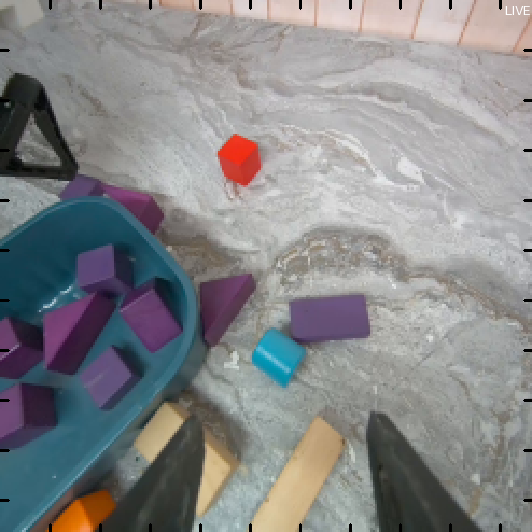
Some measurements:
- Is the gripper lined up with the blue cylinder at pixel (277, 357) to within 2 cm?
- no
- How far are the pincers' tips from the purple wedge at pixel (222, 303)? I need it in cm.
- 14.3 cm
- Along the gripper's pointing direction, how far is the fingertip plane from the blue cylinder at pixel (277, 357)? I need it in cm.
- 9.5 cm
